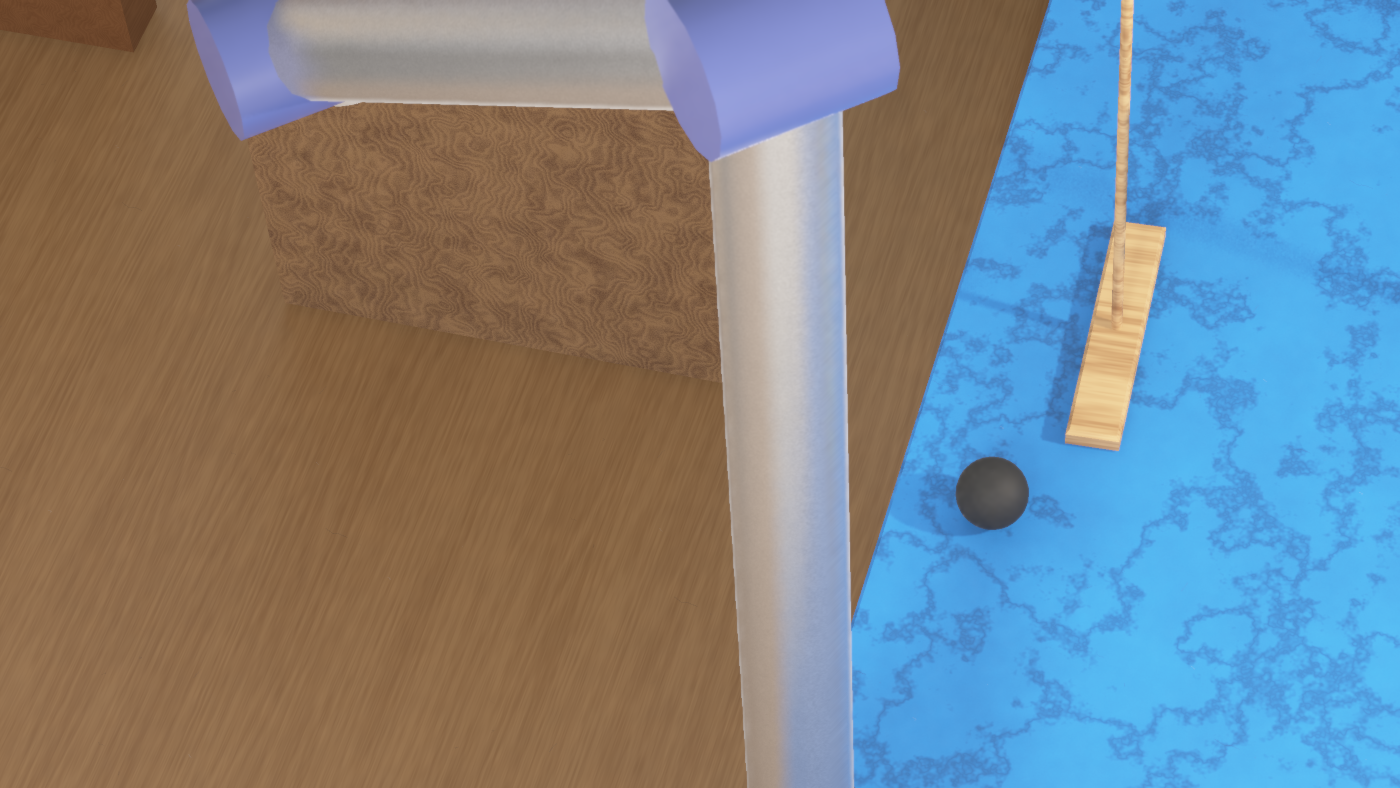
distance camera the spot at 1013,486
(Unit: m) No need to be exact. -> 2.0
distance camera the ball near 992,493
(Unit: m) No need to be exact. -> 2.0
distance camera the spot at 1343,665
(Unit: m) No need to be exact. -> 2.0
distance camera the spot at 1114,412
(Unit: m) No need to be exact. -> 2.1
